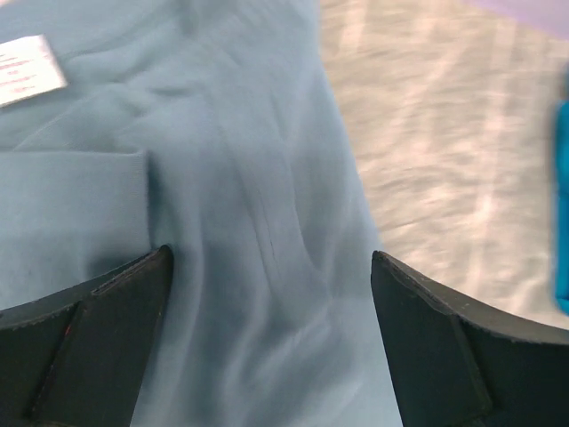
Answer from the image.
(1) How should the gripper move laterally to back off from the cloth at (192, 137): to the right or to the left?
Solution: Right.
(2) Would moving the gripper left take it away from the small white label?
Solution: No.
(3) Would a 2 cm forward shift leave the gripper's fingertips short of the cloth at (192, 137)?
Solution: Yes.
